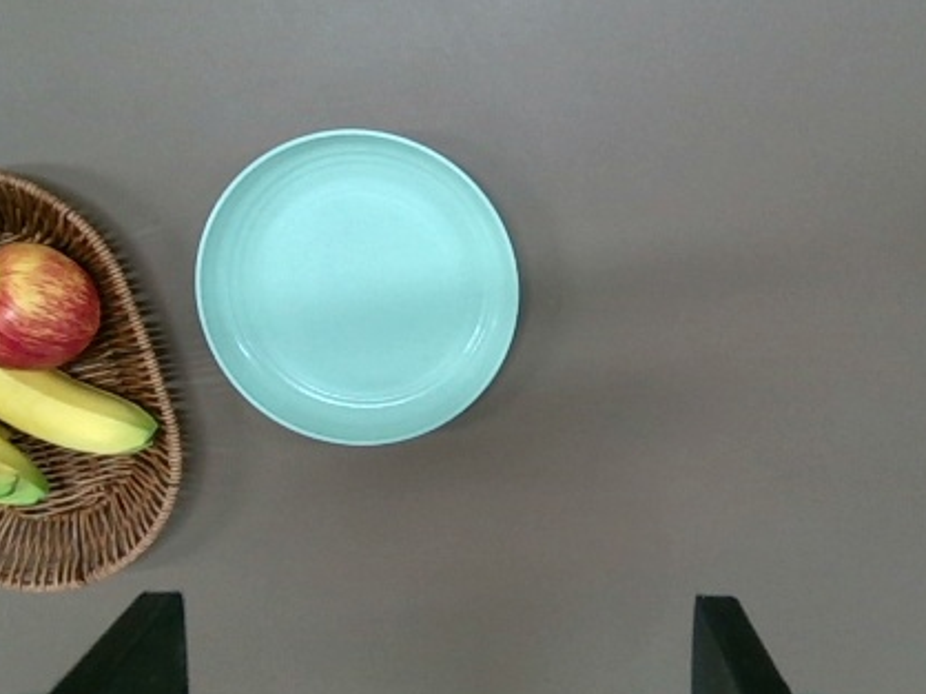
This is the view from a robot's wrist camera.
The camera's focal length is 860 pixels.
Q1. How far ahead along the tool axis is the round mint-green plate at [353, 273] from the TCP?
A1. Close to 0.387 m.

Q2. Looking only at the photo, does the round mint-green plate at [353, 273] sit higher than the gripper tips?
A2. Yes.

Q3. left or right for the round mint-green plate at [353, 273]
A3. From what I can see, left.

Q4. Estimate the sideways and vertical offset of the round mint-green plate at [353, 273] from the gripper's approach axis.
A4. Shift 0.081 m to the left and 0.038 m up.

